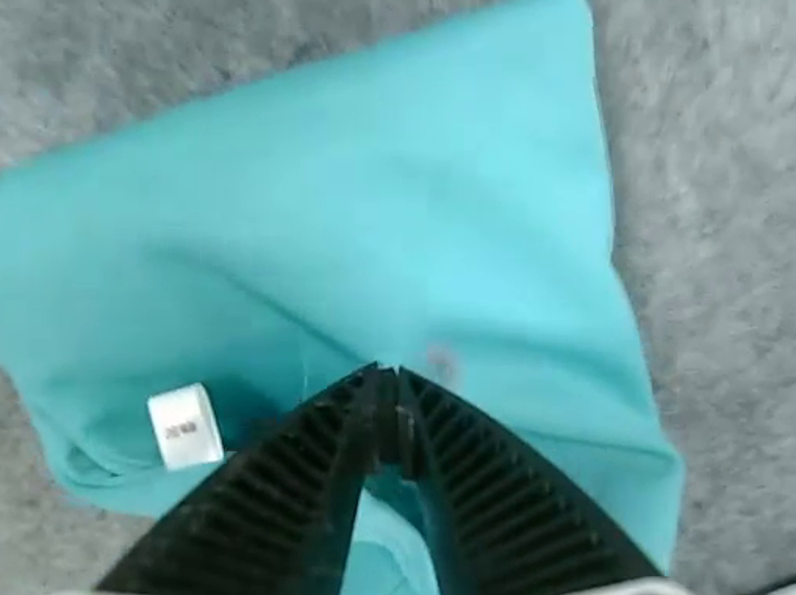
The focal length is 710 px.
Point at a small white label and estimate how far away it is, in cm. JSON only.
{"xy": [182, 417], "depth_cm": 15.2}
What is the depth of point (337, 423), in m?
0.117
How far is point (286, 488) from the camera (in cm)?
10.0
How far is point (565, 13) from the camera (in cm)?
14.5
